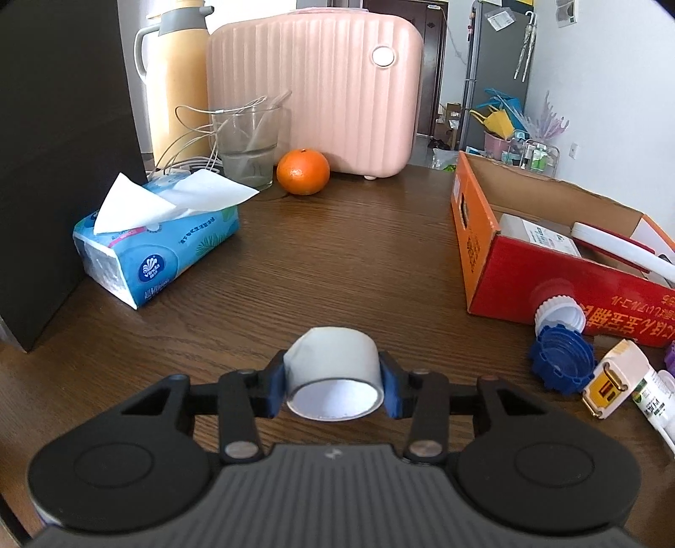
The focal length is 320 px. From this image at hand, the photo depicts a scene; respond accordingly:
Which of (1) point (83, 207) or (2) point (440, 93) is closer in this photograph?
(1) point (83, 207)

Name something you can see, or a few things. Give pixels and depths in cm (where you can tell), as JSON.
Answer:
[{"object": "pink case", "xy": [314, 90], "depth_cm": 35.8}, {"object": "glass", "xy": [249, 145]}, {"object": "grey tape roll", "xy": [333, 371], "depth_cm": 11.7}, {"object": "yellow thermos", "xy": [177, 80], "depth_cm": 38.6}, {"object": "red cardboard box", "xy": [527, 274], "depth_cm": 18.9}, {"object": "white box", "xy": [539, 237]}]

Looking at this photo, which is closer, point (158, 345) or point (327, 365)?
point (327, 365)

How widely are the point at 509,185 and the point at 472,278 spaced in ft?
0.73

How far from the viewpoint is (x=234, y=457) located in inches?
2.20

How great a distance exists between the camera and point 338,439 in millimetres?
151

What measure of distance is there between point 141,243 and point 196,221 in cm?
5.4

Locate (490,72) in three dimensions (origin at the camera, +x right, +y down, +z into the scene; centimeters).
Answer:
(140.0, -187.1, 212.1)

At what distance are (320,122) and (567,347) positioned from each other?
0.38 metres

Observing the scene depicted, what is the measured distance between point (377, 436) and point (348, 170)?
35.7 cm

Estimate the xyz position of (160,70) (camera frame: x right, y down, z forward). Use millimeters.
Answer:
(-288, -347, 375)

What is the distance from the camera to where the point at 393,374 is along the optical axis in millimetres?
109

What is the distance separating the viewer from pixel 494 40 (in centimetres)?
190.8

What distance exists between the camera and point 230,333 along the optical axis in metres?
0.21

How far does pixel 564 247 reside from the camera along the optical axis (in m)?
0.24

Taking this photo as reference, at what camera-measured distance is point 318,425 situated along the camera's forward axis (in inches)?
6.19

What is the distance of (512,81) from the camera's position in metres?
2.10

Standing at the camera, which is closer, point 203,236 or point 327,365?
point 327,365
